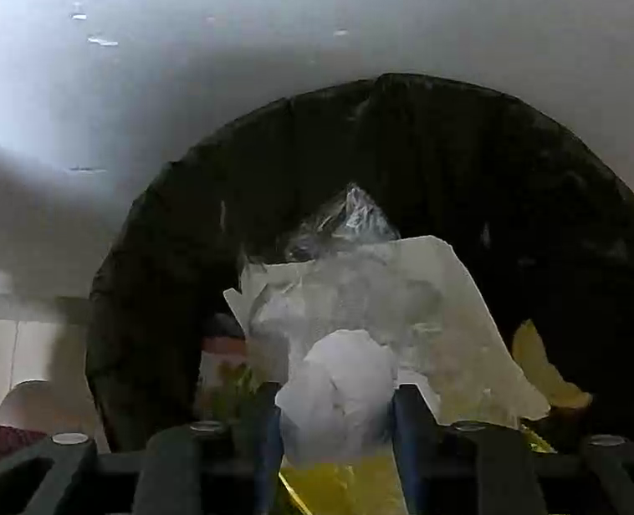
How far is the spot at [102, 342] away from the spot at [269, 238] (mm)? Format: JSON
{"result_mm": 121}
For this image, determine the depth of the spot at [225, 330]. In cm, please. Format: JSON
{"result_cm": 29.1}
